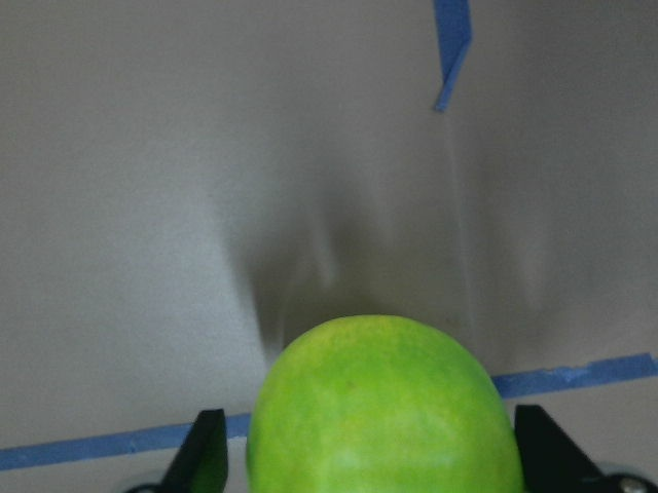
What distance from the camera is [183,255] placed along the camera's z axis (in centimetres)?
16.1

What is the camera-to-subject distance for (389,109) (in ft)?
0.47

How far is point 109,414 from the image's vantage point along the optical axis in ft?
0.59

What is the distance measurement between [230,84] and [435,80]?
61 mm

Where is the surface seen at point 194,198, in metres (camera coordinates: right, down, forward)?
(-0.044, -0.016, 0.155)

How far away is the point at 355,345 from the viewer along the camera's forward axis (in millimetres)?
141

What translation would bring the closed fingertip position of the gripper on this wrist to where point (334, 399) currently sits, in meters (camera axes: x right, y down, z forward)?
(-0.011, -0.016, -0.028)

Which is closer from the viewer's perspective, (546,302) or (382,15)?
(382,15)

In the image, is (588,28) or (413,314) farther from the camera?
(413,314)

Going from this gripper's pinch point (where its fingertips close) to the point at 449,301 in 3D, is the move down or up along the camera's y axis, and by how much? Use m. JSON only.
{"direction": "up", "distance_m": 0.040}

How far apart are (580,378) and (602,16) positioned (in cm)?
11.7

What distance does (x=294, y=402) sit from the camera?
0.14m

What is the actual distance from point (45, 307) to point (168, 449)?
70mm

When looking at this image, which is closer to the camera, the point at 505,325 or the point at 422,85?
the point at 422,85

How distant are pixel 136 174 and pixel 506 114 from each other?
117 mm

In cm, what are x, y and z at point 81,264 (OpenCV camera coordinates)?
(-8.5, 0.6, 16.4)

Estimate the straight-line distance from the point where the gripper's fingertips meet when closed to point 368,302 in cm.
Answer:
3.9

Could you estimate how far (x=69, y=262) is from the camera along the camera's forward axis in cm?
16.4

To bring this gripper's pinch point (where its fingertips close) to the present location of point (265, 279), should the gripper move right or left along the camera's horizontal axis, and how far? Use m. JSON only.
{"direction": "left", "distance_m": 0.034}

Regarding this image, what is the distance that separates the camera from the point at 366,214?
154mm

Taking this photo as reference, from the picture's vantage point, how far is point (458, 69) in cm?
14.0

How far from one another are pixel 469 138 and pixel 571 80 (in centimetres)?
3.3

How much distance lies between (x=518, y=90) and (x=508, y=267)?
5.5cm

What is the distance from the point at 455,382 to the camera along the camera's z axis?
13.7 centimetres

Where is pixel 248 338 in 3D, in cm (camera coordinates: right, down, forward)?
(-2.9, 3.2, 16.9)
